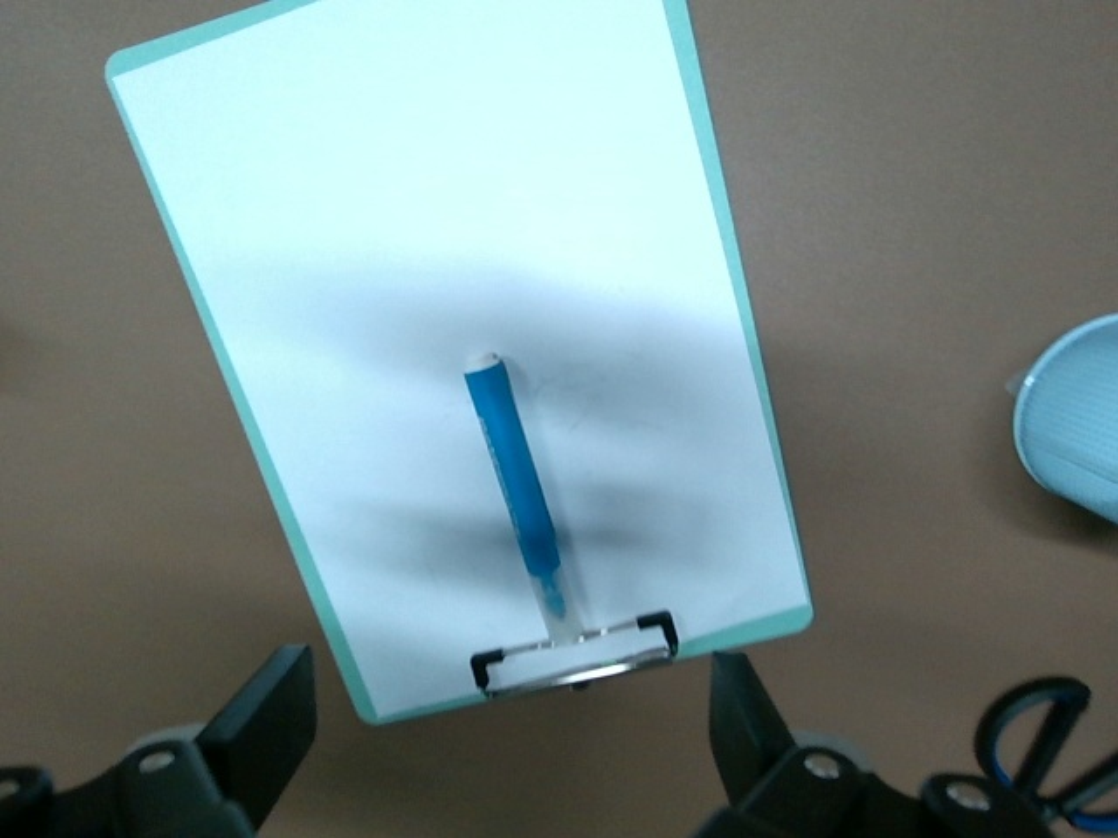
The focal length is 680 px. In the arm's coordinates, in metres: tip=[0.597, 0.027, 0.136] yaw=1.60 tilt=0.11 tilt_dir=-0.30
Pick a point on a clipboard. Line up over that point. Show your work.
Clipboard: at (313, 229)
Going straight down, the gripper lands at: (545, 495)
Offset right in the image ≈ -0.092 m
Offset up in the image ≈ 0.113 m
Image right, in the arm's axes = (cos(yaw), sin(yaw)) = (cos(1.60), sin(1.60)) = (-0.029, 1.000)
Image up, in the arm's axes = (-sin(yaw), cos(yaw)) = (-1.000, -0.029)
Move = offset right × image right + offset up × image up = -0.092 × (-0.029, 1.000) + 0.113 × (-1.000, -0.029) = (-0.110, -0.095) m
New position = tip + move = (0.597, 0.027) + (-0.110, -0.095) = (0.487, -0.068) m
Length of the move = √((-0.110)² + (-0.095)²) = 0.145 m
Lined up already (within 0.02 m)? 0.145 ≥ 0.02, so no
